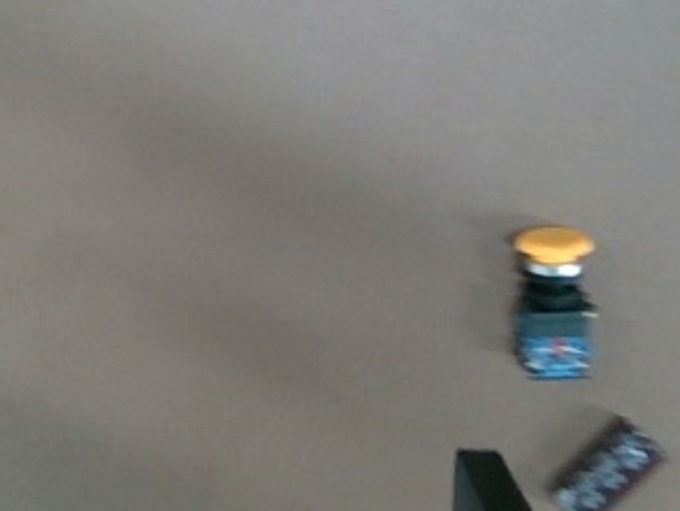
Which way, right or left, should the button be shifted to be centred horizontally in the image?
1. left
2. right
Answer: 1
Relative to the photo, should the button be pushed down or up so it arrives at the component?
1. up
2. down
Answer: 2
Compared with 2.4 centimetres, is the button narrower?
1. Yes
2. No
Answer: 2
